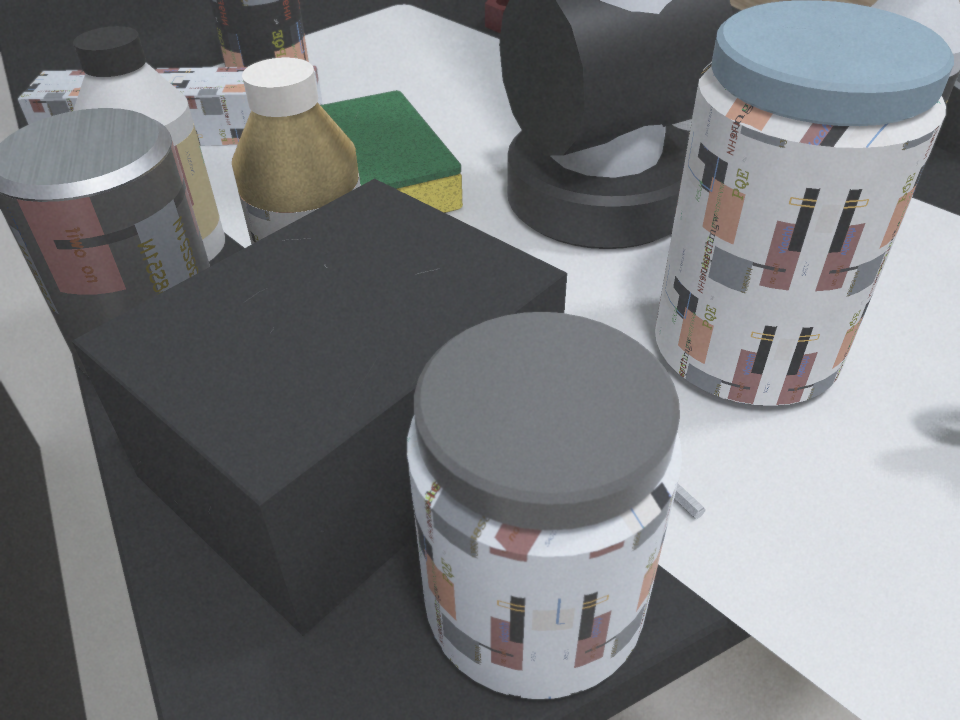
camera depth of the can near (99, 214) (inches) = 12.6
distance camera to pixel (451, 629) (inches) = 10.2
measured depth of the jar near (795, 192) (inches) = 11.4
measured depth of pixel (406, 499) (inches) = 11.8
